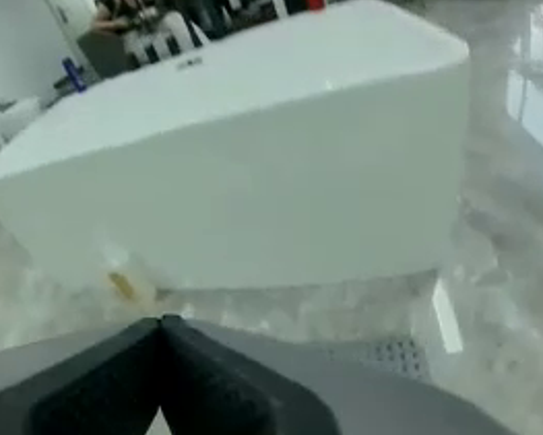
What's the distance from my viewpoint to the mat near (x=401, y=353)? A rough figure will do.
I'd say 61 cm.
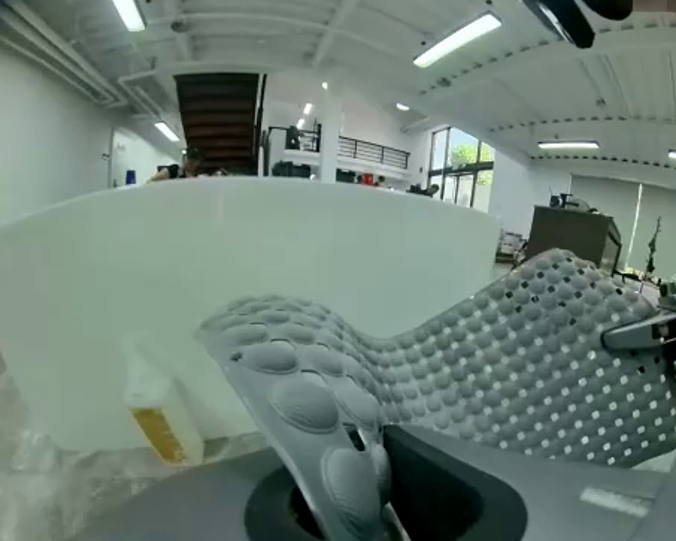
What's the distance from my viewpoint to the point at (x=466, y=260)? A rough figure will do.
I'd say 55 cm.
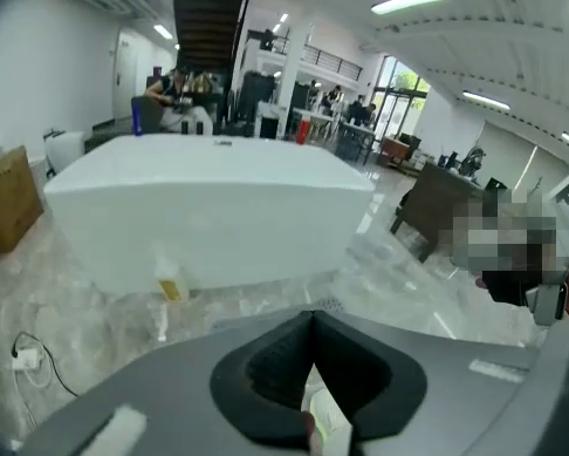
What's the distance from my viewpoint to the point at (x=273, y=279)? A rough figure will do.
I'd say 78 cm.
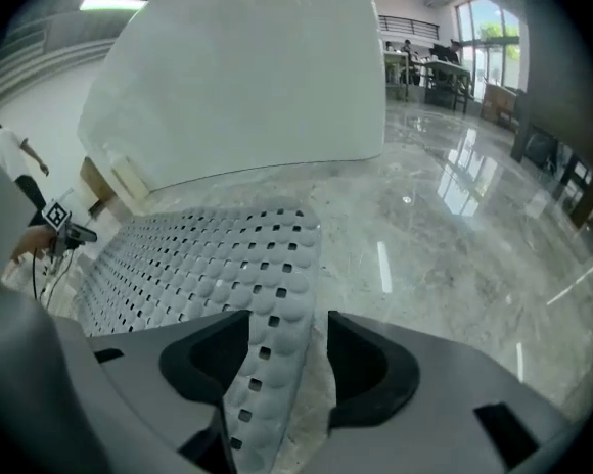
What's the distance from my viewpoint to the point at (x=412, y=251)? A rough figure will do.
I'd say 16 cm.
